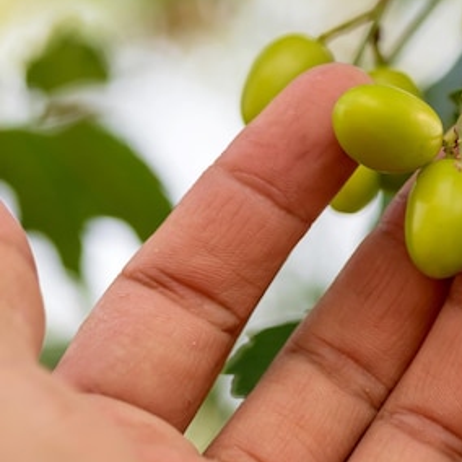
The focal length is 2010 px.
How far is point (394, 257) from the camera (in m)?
0.301
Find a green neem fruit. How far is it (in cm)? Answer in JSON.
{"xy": [448, 218], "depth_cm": 28.2}
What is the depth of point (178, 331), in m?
0.300
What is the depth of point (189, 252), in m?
0.302
